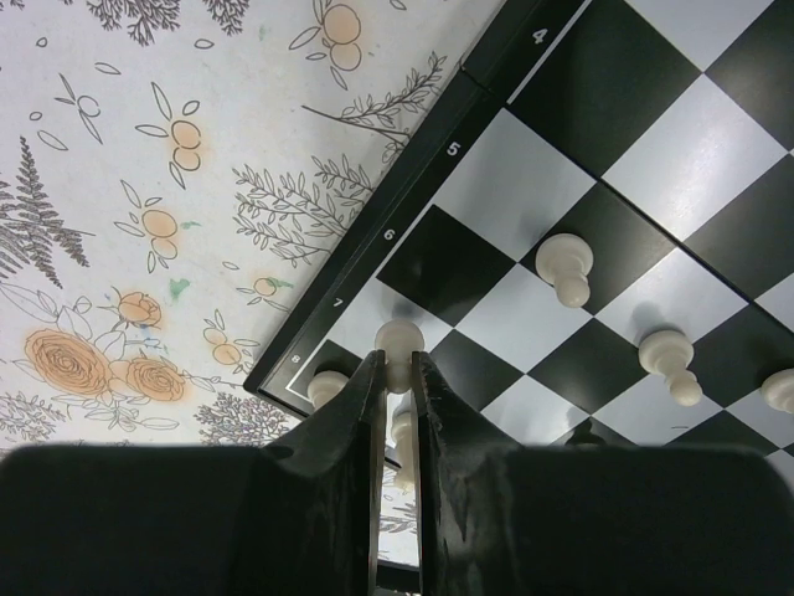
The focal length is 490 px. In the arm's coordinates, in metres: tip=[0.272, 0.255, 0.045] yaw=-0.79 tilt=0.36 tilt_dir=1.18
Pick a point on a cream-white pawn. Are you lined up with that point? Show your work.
Cream-white pawn: at (398, 338)
Going straight down, the gripper lands at: (396, 366)
Offset right in the picture ≈ 0.000 m
Offset up in the picture ≈ 0.006 m
Picture right, in the arm's axes = (cos(yaw), sin(yaw)) = (cos(-0.79), sin(-0.79)) = (0.704, -0.710)
Picture up, in the arm's axes = (-sin(yaw), cos(yaw)) = (0.710, 0.704)
Move = offset right × picture right + offset up × picture up = 0.000 × (0.704, -0.710) + 0.006 × (0.710, 0.704) = (0.004, 0.004) m
Goal = tip + move = (0.272, 0.255) + (0.004, 0.004) = (0.276, 0.259) m
Distance to move = √(0.004² + 0.004²) = 0.006 m
Lined up (within 0.02 m)? 0.006 < 0.02, so yes
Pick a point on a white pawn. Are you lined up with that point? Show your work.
White pawn: at (665, 350)
Going straight down, the gripper lands at: (396, 366)
Offset right in the picture ≈ 0.082 m
Offset up in the picture ≈ 0.003 m
Picture right, in the arm's axes = (cos(yaw), sin(yaw)) = (cos(-0.79), sin(-0.79)) = (0.704, -0.710)
Picture up, in the arm's axes = (-sin(yaw), cos(yaw)) = (0.710, 0.704)
Move = offset right × picture right + offset up × picture up = 0.082 × (0.704, -0.710) + 0.003 × (0.710, 0.704) = (0.060, -0.056) m
Goal = tip + move = (0.272, 0.255) + (0.060, -0.056) = (0.332, 0.199) m
Distance to move = √(0.060² + (-0.056)²) = 0.082 m
Lined up (within 0.02 m)? 0.082 ≥ 0.02, so no
